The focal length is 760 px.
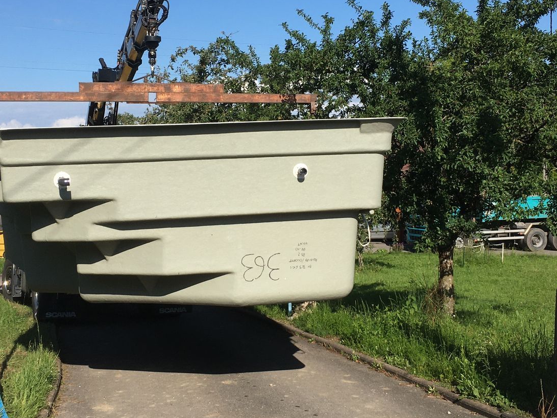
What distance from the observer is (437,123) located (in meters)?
7.87

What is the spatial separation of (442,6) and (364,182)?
3.25m

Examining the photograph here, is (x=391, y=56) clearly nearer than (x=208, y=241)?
No

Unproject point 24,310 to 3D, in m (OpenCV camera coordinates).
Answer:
(-3.73, 1.49, 11.26)

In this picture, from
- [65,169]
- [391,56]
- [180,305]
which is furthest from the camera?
[391,56]

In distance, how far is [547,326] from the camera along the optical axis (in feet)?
27.8

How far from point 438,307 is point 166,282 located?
4281mm

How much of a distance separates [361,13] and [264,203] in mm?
4121

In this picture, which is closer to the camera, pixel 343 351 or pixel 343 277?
pixel 343 277

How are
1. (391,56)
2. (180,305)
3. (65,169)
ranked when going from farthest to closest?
(391,56) > (180,305) > (65,169)

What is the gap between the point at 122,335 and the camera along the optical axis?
1012 cm

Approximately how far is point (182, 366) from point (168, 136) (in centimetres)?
317

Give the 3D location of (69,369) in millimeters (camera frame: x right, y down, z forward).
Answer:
(-2179, 1668, 7997)

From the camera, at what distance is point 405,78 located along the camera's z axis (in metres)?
8.54

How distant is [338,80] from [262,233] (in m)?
3.57

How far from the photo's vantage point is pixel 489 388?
20.5ft

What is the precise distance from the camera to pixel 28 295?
11.2 metres

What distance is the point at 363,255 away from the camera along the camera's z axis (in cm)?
1923

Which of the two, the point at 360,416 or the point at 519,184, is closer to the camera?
the point at 360,416

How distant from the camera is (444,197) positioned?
8.50 m

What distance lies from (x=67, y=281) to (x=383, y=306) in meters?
4.44

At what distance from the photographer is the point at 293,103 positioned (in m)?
9.30

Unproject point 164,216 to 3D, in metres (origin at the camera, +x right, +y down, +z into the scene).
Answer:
(-0.87, 0.06, 5.82)
